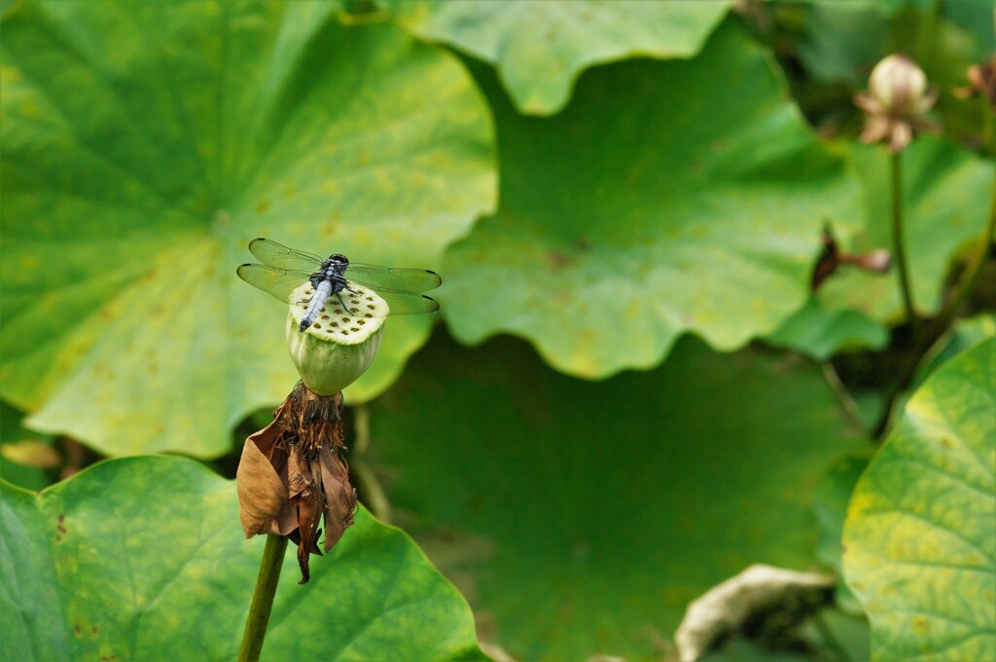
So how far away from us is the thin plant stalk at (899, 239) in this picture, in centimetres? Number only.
99.9
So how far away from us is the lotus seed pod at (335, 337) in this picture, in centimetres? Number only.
50.3
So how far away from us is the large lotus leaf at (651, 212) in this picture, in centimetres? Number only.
106.1
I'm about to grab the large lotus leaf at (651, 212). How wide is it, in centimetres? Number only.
28.7
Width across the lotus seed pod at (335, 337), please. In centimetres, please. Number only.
3.9
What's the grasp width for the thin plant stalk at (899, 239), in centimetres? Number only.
0.7
